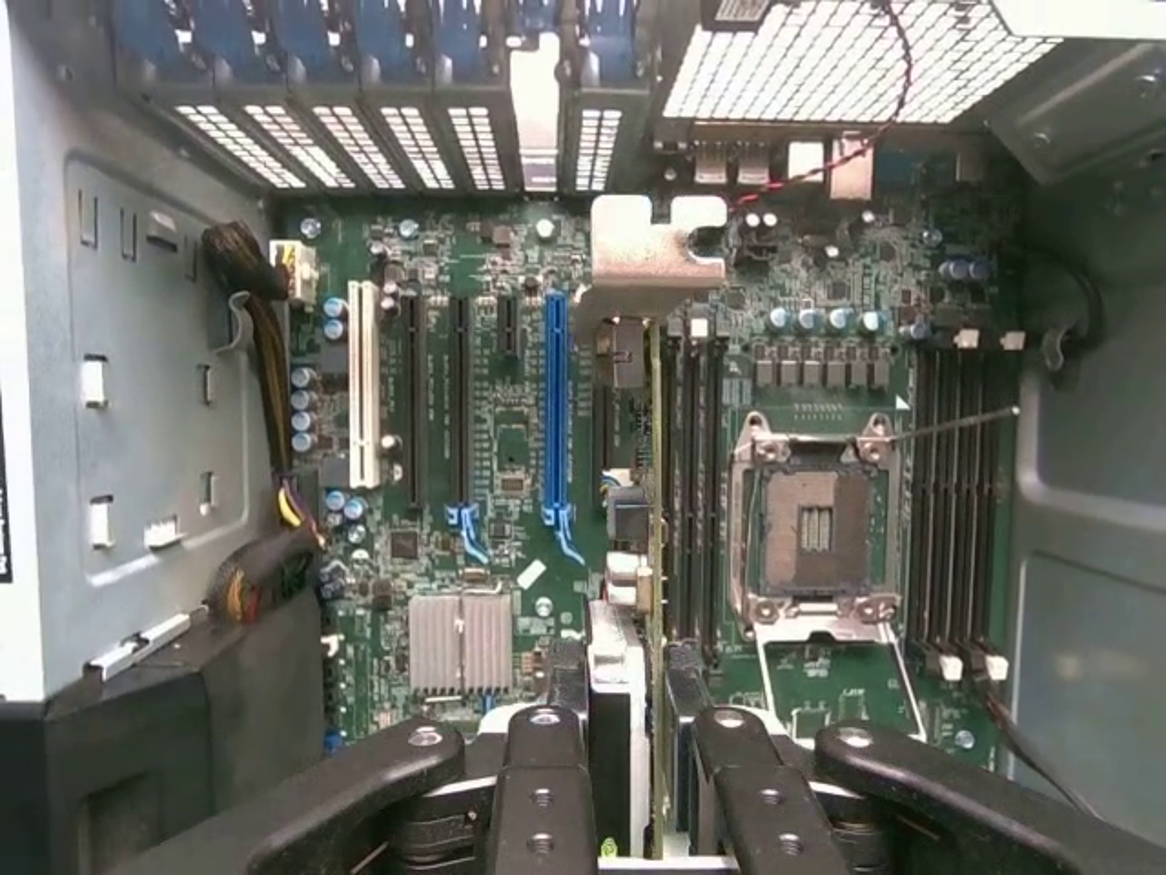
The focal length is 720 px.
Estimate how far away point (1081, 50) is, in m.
0.212
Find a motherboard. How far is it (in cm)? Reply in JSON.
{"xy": [470, 423], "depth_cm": 31.3}
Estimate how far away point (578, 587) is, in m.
0.319
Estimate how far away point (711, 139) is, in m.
0.289
